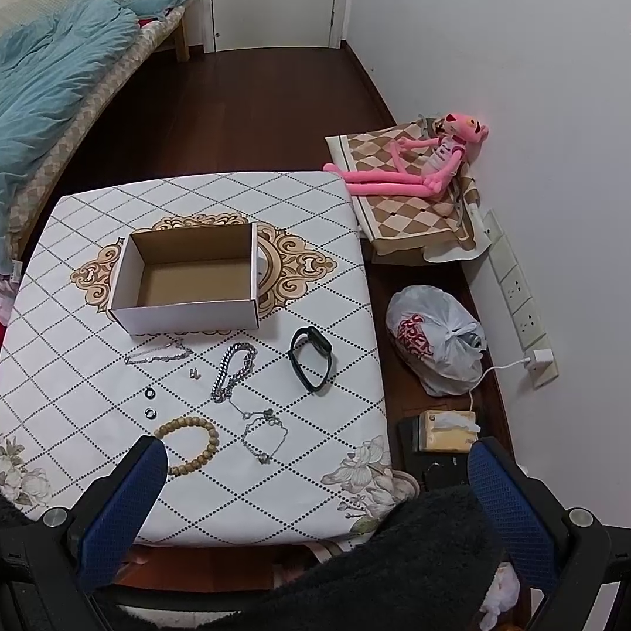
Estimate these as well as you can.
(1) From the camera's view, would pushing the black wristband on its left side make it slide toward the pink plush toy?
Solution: Yes.
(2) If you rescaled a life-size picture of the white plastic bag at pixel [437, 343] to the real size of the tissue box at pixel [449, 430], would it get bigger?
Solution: No.
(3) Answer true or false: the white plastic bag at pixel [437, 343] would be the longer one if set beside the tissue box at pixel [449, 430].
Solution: True.
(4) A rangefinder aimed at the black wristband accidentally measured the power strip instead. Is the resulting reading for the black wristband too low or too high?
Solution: Too high.
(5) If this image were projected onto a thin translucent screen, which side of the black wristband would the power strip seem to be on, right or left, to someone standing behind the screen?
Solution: Left.
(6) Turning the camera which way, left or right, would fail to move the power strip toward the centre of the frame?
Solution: Left.
